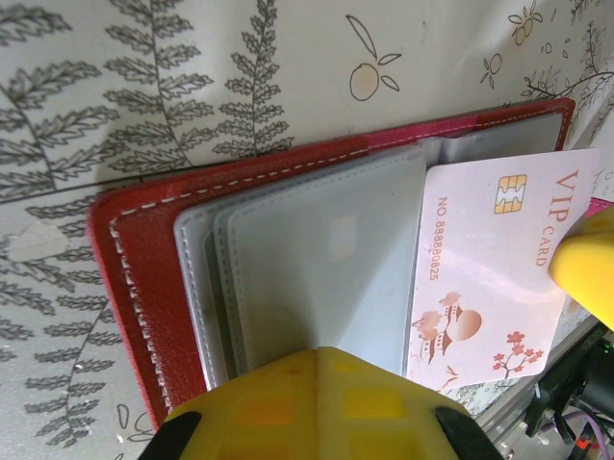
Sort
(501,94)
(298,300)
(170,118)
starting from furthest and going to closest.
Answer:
(501,94) → (298,300) → (170,118)

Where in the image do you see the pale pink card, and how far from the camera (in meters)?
(480, 278), 0.116 meters

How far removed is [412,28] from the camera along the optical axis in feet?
0.28

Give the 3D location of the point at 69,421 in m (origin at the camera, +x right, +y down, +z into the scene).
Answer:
(-0.045, 0.036, 0.070)

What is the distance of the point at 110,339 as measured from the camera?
0.226 feet

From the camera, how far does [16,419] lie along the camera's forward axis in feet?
0.21

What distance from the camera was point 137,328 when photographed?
66 mm

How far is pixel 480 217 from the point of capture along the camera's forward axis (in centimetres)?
10.7

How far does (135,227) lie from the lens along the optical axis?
0.198 feet

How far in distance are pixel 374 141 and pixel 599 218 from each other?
3.44 inches

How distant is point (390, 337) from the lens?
0.11 meters

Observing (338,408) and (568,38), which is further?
(568,38)

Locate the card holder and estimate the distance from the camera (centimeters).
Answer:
[143, 278], 6.4 centimeters

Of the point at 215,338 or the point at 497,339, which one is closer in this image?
the point at 215,338

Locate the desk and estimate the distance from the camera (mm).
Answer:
(191, 76), 60 mm

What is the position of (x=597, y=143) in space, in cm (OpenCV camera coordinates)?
(14.4, -4.3, 18.3)

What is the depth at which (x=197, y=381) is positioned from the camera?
0.08 meters

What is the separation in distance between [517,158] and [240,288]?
0.271ft

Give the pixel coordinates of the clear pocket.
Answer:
(317, 259)

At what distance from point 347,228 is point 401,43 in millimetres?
44
